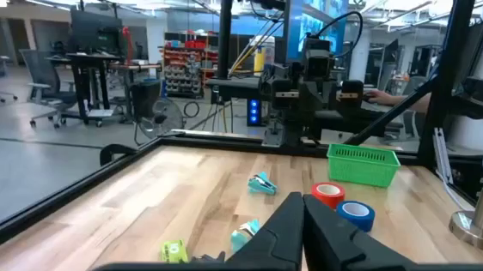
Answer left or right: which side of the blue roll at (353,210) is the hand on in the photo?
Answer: Left.
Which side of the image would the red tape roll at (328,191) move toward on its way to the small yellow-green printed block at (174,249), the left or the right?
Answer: Left.
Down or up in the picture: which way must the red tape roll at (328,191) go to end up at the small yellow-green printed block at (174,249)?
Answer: Down.
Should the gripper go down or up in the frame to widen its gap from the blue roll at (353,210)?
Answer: Up.
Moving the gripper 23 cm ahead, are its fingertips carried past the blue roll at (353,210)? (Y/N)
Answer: N.
